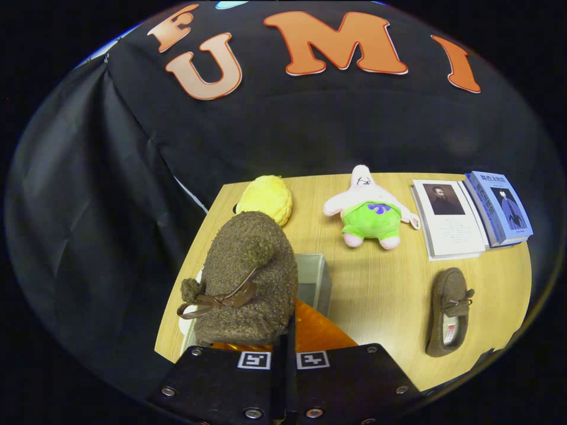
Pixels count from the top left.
The pink-and-green plush star at pixel (371, 215) — depth?
Answer:
365 millimetres
What is the direct line distance between the yellow plush at pixel (266, 199) and the pink-and-green plush star at pixel (371, 215)?
Answer:
255 millimetres
Work out which of the wooden table at pixel (385, 295) and the yellow plush at pixel (266, 199) is closer to the camera.
Answer:
the wooden table
